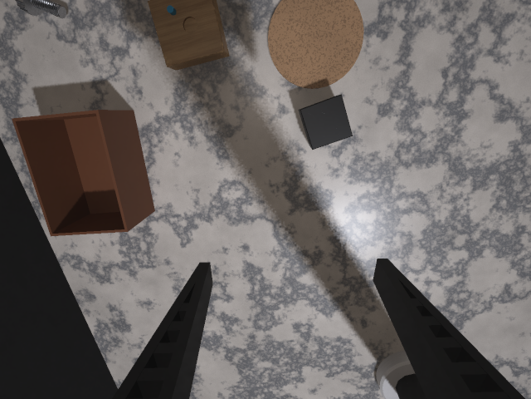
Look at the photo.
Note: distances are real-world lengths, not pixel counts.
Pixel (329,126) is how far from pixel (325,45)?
~8.9 cm.
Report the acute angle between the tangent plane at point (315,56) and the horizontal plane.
~0 degrees.
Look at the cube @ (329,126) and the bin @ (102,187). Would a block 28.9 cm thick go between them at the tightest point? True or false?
False.
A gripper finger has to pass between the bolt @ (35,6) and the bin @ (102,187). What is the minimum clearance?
~9.5 cm.
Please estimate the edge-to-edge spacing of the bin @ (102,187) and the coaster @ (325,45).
~16.8 cm.
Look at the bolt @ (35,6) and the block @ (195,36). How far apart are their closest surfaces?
~9.4 cm.
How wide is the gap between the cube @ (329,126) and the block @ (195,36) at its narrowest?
~9.4 cm.
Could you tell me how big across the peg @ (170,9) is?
~0.6 cm.
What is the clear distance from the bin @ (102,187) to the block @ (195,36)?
~6.9 cm.
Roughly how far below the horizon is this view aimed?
~73 degrees.
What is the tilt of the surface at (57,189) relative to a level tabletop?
~90 degrees.
